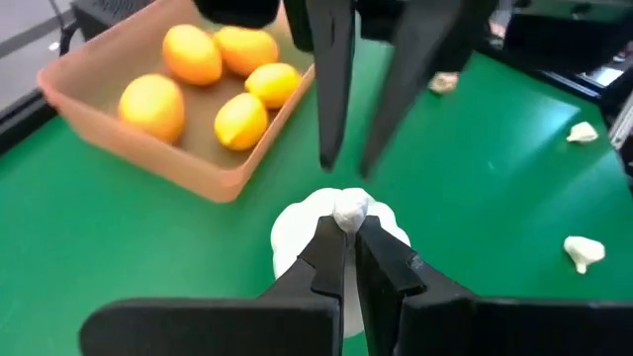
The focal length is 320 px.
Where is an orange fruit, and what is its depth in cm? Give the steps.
Pixel: (192, 57)
Endpoints: (192, 25), (192, 83)
Span in pixels = 83 - 25 = 58 px
True span ~ 6.5 cm
Distance = focal length * true span / span in pixels = 320 * 6.5 / 58 = 35.9 cm
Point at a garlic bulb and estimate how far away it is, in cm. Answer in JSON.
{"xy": [348, 204], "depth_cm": 9.9}
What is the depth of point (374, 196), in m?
0.37
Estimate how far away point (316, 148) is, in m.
0.39
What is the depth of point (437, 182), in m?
0.41
